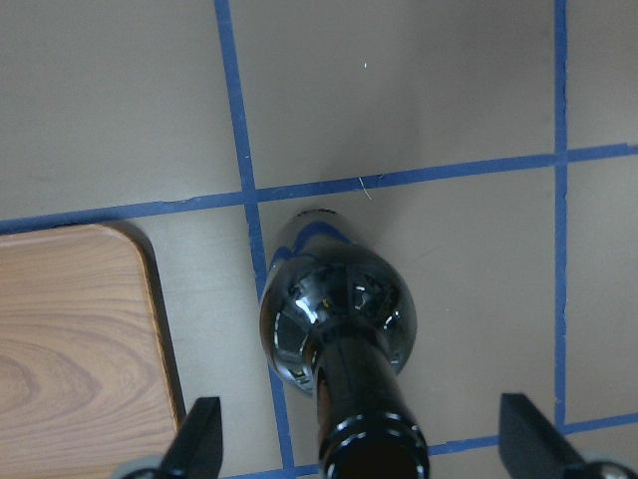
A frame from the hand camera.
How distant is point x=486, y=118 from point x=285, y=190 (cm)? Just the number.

16.1

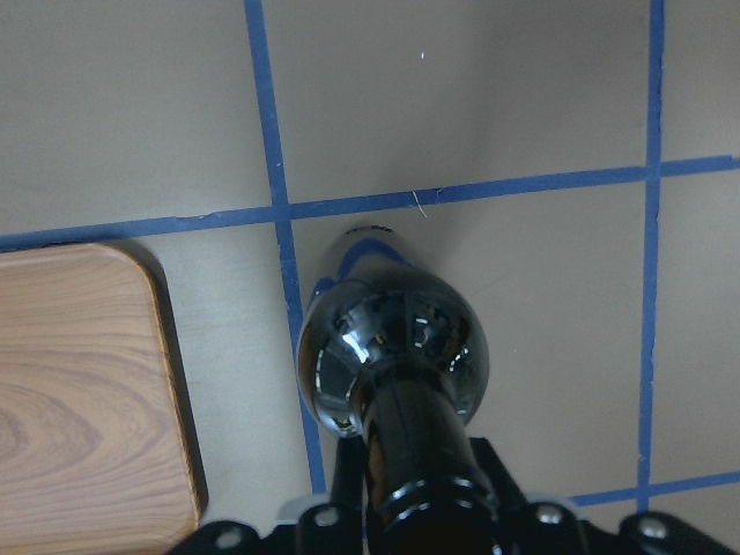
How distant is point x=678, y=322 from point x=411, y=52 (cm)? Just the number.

26.0

